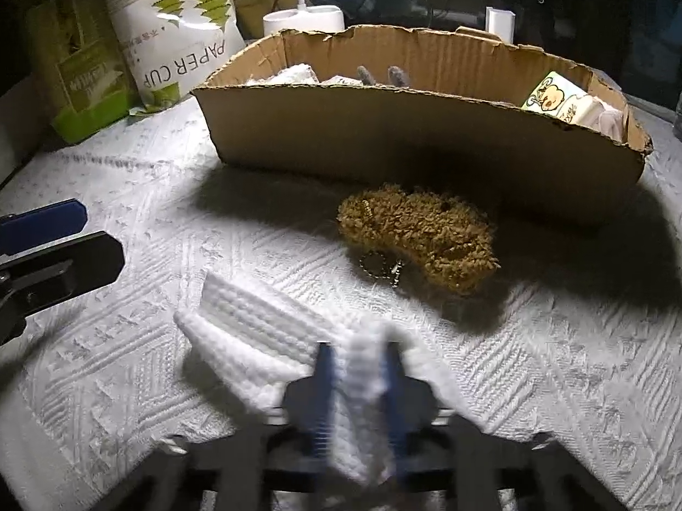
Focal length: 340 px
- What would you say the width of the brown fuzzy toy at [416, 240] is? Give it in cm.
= 3.3
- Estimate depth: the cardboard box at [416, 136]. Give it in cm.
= 15.4
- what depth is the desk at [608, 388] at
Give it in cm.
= 11.0
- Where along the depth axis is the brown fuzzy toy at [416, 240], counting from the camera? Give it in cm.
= 14.0
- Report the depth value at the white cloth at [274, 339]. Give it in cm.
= 12.9
